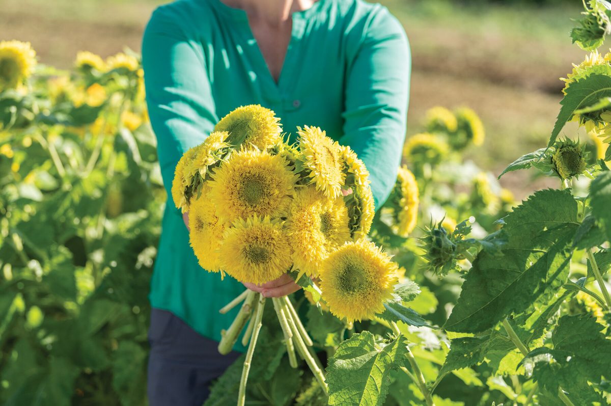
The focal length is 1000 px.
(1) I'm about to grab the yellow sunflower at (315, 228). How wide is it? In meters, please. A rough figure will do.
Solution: 0.1 metres
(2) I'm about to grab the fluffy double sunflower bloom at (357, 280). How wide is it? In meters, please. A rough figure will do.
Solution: 0.1 metres
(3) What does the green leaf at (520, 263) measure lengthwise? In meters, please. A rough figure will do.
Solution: 0.2 metres
